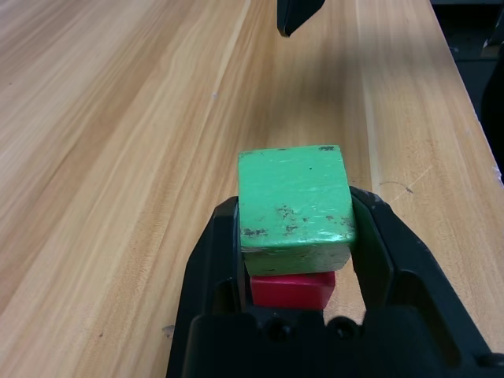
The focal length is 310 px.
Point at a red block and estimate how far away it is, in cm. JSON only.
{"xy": [303, 291], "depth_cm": 14.0}
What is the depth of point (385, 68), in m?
0.301
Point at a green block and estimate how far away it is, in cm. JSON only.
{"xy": [296, 214], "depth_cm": 11.1}
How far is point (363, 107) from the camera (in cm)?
27.1
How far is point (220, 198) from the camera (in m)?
0.221
